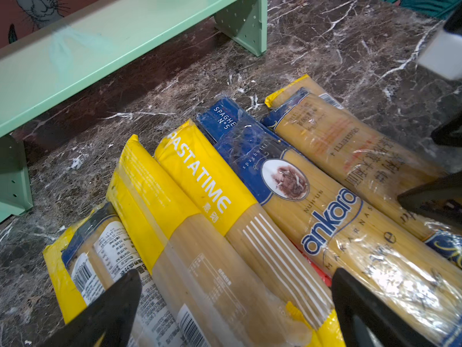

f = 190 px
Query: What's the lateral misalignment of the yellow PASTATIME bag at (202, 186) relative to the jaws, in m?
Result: 0.033 meters to the left.
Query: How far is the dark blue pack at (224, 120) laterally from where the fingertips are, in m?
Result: 0.013 meters to the left.
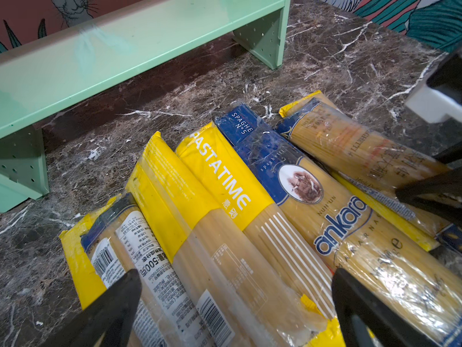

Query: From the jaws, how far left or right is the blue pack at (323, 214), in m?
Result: 0.097 meters to the right.
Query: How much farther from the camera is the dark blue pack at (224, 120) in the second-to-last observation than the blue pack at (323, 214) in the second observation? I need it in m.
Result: 0.089 meters.
